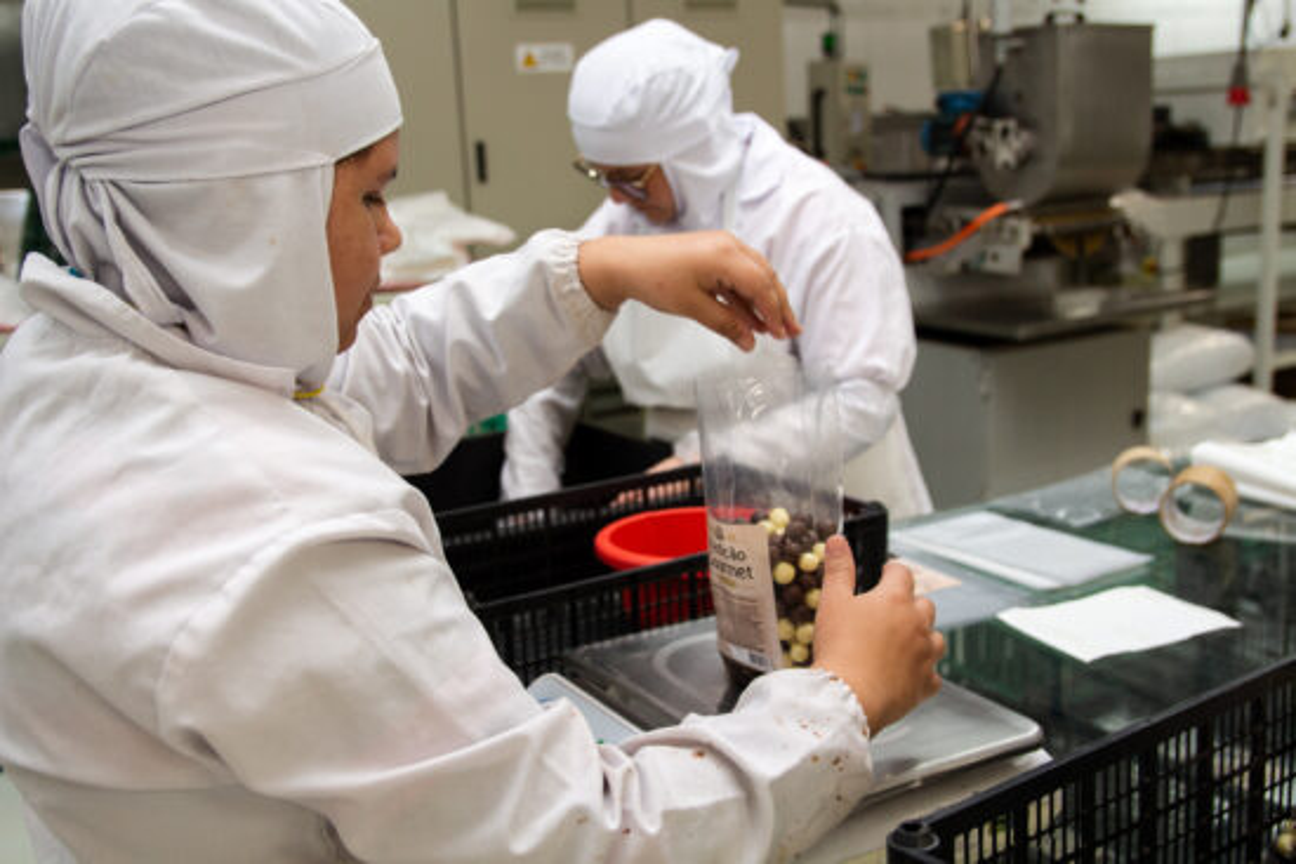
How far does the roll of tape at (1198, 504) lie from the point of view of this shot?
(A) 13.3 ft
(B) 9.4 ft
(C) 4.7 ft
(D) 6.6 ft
(D) 6.6 ft
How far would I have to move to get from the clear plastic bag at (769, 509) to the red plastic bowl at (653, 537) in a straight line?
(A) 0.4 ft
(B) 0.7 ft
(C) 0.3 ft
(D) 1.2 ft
(D) 1.2 ft
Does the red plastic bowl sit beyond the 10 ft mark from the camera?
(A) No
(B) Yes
(A) No
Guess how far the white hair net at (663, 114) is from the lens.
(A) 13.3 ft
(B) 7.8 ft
(B) 7.8 ft
